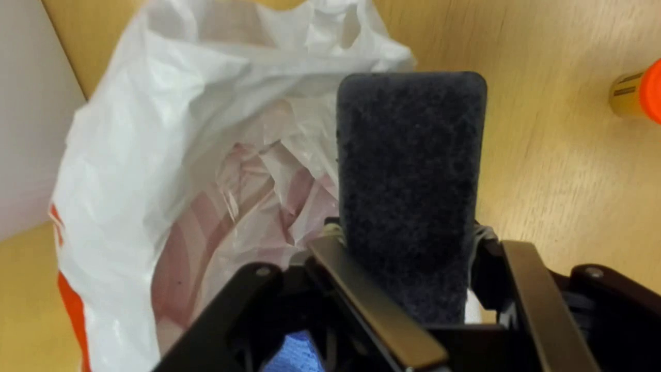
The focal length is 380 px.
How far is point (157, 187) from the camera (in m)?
0.173
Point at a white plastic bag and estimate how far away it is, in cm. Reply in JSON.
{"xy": [124, 144], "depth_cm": 17.0}
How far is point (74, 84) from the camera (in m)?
0.358
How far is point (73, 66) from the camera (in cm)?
36.6
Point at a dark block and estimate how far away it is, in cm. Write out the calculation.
Position in the image: (413, 155)
Edges: (339, 199), (477, 198)
Apparent size = √((477 − 339)² + (199 − 198)²) = 138 px
Actual size ≈ 4.9 cm
Depth = focal length × actual size ÷ apparent size = 380 × 4.9 ÷ 138 = 13.5 cm
